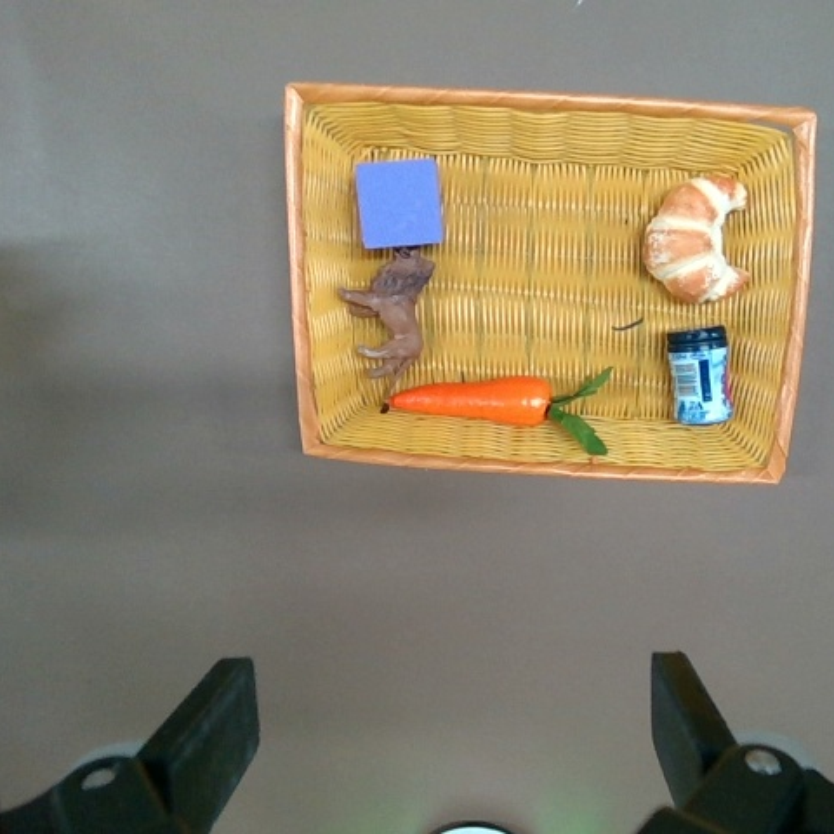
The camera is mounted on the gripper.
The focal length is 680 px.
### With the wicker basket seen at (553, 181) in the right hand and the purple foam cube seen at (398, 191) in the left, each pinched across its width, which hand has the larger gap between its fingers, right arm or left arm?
Right arm

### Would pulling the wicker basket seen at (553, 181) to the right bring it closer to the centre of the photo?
No

